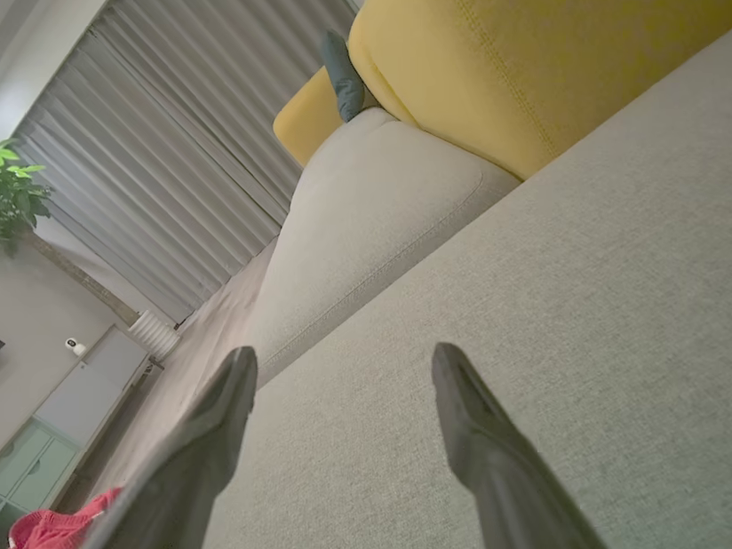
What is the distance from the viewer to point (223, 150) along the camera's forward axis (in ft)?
12.247

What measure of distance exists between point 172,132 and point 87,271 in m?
1.383

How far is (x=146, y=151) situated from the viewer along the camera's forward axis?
12.082 feet

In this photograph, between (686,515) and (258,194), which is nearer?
(686,515)

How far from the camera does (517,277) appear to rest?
1.001ft

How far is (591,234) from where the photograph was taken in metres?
0.288

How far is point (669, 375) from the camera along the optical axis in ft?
0.608

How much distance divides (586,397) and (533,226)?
6.82 inches

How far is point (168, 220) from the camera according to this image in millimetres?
3896

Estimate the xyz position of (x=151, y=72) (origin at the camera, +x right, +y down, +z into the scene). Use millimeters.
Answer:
(-1683, -1581, 3491)

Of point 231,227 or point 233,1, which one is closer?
point 233,1

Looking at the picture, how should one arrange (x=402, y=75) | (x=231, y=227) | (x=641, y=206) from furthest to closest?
1. (x=231, y=227)
2. (x=402, y=75)
3. (x=641, y=206)

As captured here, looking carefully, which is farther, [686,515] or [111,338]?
[111,338]

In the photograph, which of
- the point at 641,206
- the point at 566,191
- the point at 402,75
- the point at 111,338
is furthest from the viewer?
the point at 111,338

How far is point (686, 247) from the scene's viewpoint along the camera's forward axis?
0.230 meters

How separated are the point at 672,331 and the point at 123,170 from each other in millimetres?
4251

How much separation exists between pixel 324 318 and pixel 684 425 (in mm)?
534

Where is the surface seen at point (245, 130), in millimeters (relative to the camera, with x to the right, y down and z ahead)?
(-996, -1182, 3698)

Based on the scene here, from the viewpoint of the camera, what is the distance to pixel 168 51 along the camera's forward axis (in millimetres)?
3459

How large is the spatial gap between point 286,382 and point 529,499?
0.416 meters

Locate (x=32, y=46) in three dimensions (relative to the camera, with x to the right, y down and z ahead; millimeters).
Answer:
(-2540, -1744, 3302)

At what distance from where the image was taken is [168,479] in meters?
0.066

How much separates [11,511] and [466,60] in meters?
2.543
